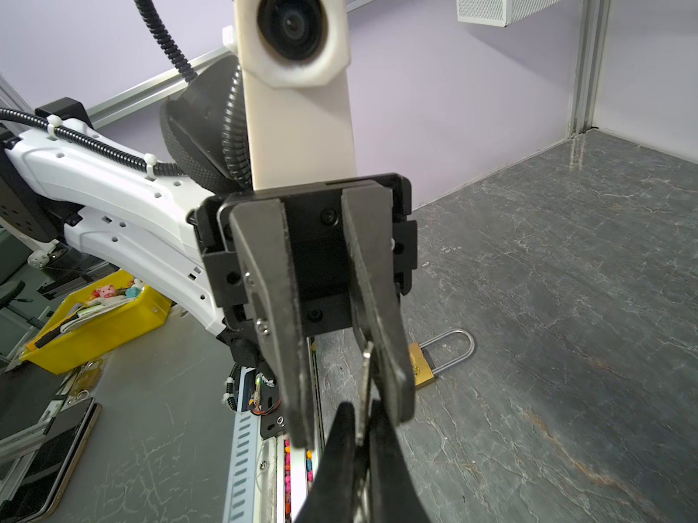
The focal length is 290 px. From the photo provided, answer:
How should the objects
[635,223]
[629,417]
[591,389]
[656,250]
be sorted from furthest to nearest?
[635,223] → [656,250] → [591,389] → [629,417]

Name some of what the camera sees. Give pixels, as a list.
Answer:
- thin metal key (367, 376)

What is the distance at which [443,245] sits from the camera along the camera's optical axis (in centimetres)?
55.4

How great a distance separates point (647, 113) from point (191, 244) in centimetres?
80.9

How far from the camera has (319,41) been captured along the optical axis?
0.326 ft

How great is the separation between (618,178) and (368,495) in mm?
684

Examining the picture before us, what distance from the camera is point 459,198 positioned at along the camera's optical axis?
24.89 inches

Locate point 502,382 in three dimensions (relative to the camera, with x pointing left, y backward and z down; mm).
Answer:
(-188, -358, 138)

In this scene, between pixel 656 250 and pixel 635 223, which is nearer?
pixel 656 250

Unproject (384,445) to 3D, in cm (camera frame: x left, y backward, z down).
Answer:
(-0.9, -7.1, 4.1)

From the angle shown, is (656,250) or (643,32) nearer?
(656,250)

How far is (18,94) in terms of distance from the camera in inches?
19.00

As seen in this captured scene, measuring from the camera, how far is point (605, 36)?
561 millimetres

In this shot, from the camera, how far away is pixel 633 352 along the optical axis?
32.7cm

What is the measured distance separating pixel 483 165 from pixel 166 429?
809 millimetres

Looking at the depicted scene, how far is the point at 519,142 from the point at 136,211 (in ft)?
2.501

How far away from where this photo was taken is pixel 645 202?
453 mm

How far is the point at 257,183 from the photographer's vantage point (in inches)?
5.60
